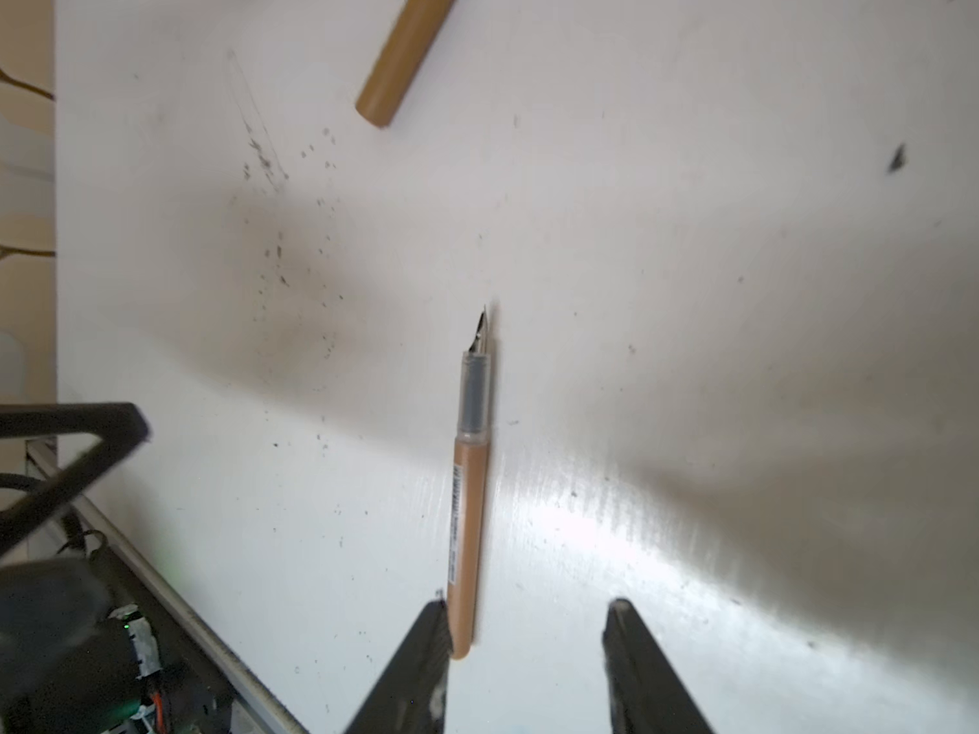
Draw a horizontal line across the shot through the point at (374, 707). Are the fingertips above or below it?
In the shot, the fingertips are above the point at (374, 707).

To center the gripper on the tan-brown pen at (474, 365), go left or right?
My answer: left.

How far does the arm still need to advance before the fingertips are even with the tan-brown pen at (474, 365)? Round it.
About 8 centimetres.

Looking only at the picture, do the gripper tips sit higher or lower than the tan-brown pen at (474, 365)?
The gripper tips are lower in the picture.

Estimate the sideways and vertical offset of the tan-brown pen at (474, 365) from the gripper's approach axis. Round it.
Go 2 centimetres to the left and 2 centimetres up.

